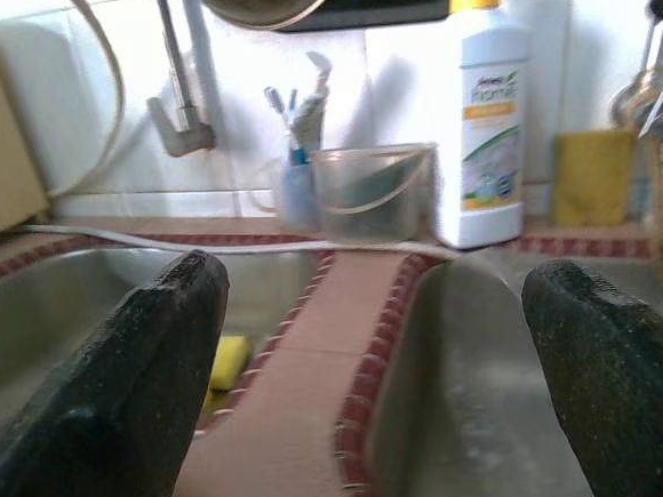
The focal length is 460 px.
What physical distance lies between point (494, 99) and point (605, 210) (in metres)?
0.17

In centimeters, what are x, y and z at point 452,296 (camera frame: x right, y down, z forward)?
(11.0, 4.4, 41.9)

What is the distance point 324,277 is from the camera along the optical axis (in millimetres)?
416

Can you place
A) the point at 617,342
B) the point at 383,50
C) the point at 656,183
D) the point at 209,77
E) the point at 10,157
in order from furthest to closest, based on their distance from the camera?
the point at 10,157, the point at 209,77, the point at 383,50, the point at 656,183, the point at 617,342

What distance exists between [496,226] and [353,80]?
218mm

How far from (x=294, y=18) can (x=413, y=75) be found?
132 millimetres

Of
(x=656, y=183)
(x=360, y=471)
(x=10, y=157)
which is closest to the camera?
(x=360, y=471)

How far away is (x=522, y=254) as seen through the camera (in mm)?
423

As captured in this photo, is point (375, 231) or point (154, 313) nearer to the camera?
point (154, 313)

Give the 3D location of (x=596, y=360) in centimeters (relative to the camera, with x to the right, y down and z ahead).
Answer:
(4.2, 1.8, 7.3)

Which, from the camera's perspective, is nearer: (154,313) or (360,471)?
(154,313)

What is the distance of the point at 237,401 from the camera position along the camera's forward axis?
272 mm

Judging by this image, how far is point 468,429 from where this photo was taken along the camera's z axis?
0.39 meters

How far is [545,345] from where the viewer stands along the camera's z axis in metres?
0.09

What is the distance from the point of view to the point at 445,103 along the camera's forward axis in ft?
1.30

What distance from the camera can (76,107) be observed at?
62.1 cm

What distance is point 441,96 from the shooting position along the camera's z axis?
40.0 centimetres

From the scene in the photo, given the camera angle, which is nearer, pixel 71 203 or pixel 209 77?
pixel 209 77

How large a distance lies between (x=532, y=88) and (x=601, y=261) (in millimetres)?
177

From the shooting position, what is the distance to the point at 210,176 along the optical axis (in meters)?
0.60

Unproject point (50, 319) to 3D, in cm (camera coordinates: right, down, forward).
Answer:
(-35.3, 8.9, 58.1)

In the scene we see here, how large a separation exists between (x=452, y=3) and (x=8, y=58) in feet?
1.92

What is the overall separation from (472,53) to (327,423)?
0.980 feet
